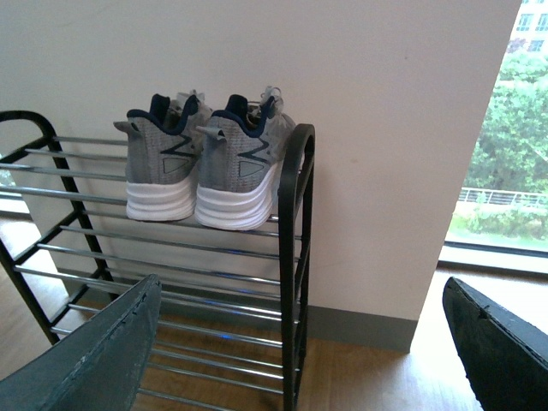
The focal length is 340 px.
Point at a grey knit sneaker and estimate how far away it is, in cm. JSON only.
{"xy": [164, 137], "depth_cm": 35.9}
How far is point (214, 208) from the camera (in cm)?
35.6
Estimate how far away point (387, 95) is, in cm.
49.3
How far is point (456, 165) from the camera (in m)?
0.536
